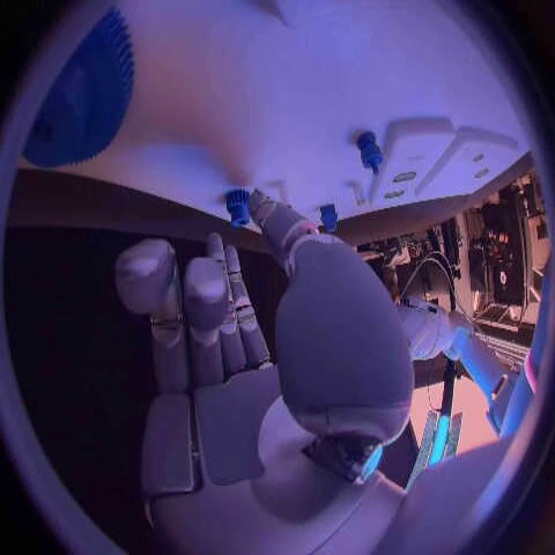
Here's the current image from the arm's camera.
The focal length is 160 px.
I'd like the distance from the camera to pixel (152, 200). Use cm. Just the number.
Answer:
10.3
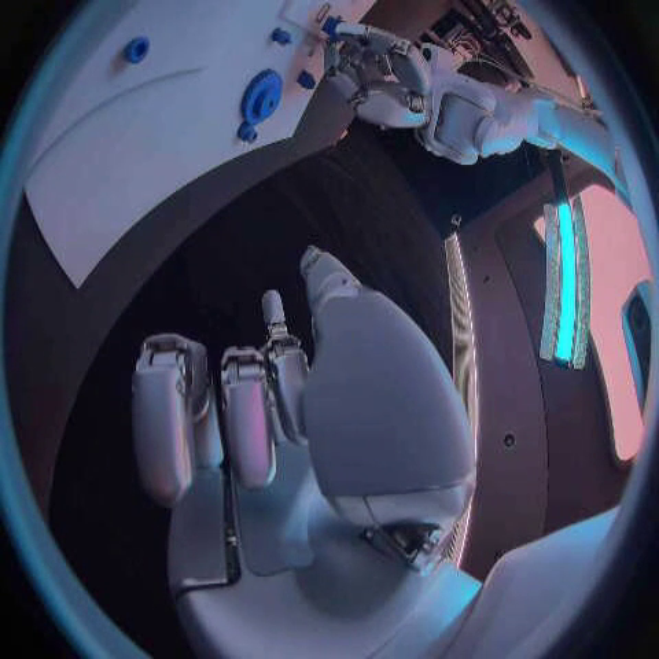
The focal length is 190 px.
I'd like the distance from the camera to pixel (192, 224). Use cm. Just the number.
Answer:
22.9
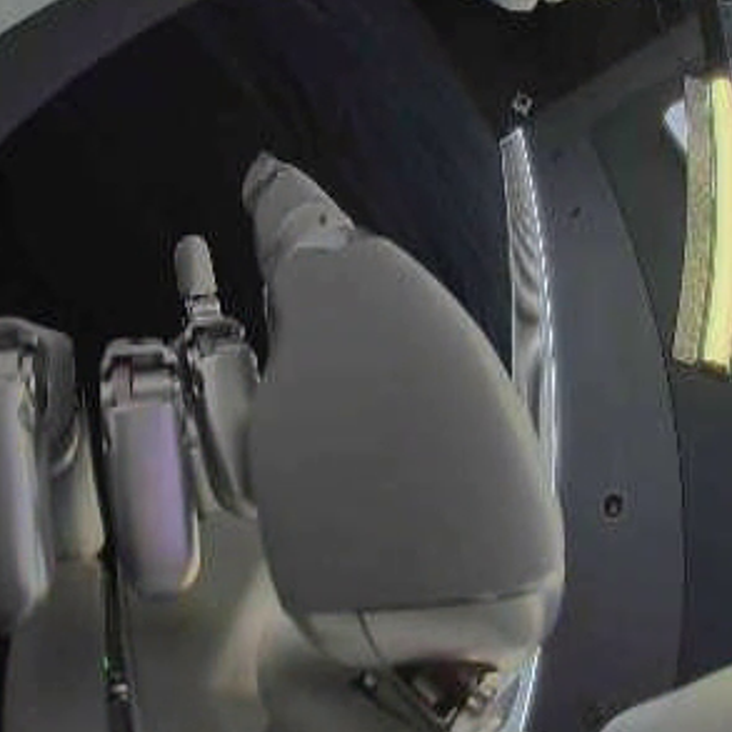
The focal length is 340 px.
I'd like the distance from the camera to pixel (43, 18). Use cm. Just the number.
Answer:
9.8
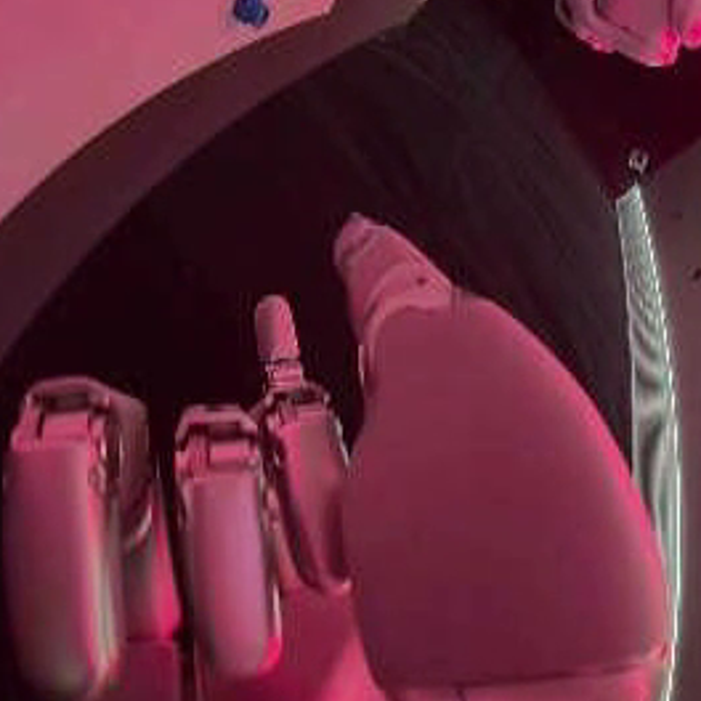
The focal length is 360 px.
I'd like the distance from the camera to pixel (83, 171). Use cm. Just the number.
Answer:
18.4
